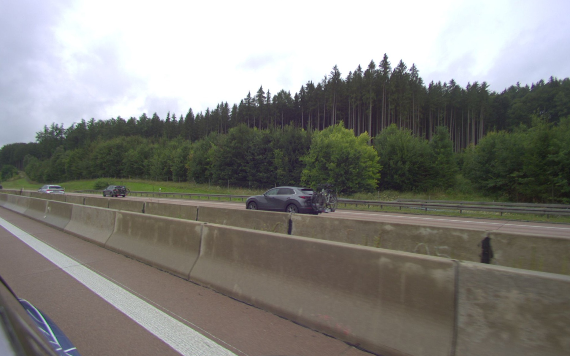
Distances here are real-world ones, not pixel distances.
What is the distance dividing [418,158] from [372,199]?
3417 cm

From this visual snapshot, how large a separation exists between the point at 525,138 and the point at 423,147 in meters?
12.2

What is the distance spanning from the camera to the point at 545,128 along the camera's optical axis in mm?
30721

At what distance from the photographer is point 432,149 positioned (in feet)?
142

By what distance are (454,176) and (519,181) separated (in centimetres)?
1093

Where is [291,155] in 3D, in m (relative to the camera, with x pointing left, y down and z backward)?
(-1.63, -3.25, -46.06)

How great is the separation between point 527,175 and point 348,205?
3561cm

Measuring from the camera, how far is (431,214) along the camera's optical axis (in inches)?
726

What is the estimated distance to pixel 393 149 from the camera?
42.4 m

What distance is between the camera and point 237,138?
53484 millimetres

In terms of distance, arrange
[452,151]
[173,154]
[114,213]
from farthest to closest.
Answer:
1. [173,154]
2. [452,151]
3. [114,213]

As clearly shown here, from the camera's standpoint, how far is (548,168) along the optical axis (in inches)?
1180

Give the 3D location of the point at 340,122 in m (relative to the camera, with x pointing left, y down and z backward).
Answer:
(-9.77, -8.56, -47.94)

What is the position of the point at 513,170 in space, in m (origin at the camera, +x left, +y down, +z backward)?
(-29.20, -0.85, -37.14)

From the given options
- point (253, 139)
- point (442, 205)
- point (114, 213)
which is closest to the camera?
point (114, 213)

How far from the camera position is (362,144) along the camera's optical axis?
4099 cm

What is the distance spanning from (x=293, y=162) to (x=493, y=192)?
27370 mm

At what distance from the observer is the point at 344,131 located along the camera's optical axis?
42.8 m

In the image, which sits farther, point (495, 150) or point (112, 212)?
point (495, 150)

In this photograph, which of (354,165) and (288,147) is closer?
(354,165)

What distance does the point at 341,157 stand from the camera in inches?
1534

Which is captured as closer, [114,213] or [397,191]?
[114,213]

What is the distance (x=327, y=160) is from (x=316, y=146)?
4.31 metres
